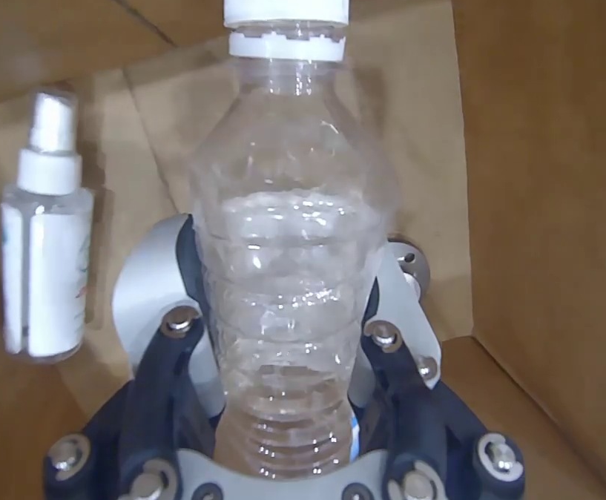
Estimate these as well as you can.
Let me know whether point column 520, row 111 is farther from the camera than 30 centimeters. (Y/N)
N
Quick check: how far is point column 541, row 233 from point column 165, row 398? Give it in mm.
It comes to 172 millimeters.
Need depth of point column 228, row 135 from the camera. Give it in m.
0.094 meters, roughly.
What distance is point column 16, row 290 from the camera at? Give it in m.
Roughly 0.166 meters from the viewpoint.
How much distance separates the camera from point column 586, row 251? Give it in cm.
14.3 centimeters.
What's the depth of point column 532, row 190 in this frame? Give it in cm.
About 16.4 centimeters from the camera.
